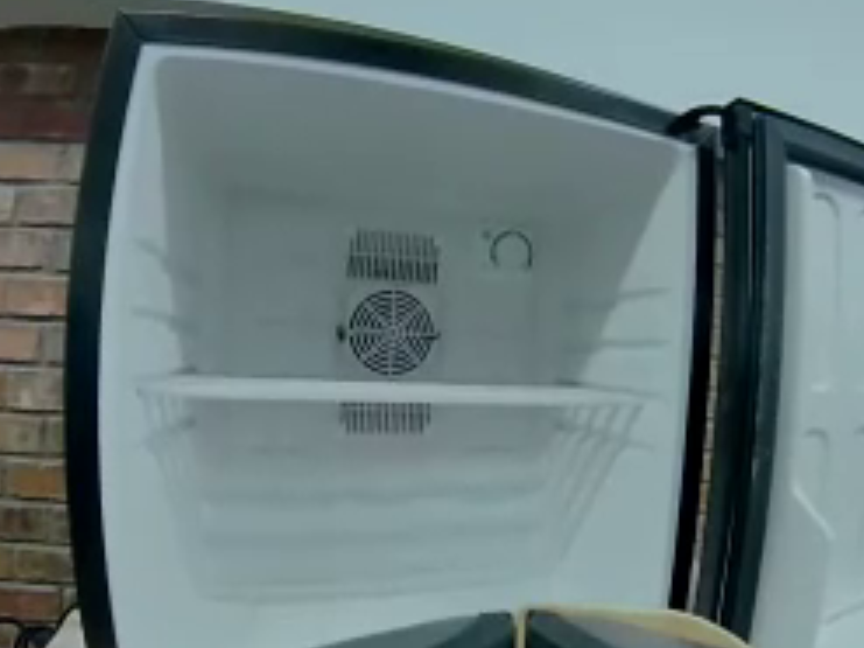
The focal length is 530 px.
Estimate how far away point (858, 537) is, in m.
0.399
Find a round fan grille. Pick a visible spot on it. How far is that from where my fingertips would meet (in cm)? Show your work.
Where the fingertips would meet: at (546, 591), depth ≈ 11.0 cm
Round fan grille: at (390, 327), depth ≈ 50.8 cm
Ahead = object depth - fingertip depth = 50.8 - 11.0 = 39.8 cm
Right of the fingertips ≈ -12.6 cm
Down from the fingertips ≈ -7.4 cm
Total distance = √(ahead² + right² + down²) = √(39.8² + (-12.6)² + (-7.4)²) = 42.4 cm
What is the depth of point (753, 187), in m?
0.343
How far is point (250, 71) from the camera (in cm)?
28.0
